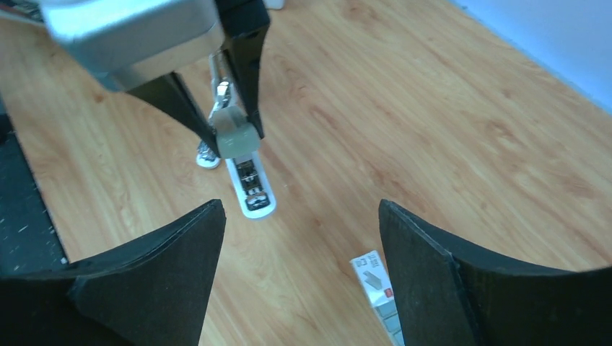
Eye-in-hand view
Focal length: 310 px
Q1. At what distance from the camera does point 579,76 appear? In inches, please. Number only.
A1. 18.6

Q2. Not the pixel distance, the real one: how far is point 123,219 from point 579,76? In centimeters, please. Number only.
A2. 68.6

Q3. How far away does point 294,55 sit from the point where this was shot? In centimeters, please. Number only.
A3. 49.7

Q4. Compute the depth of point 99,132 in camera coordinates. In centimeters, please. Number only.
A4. 43.2

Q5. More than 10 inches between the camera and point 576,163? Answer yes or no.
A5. Yes

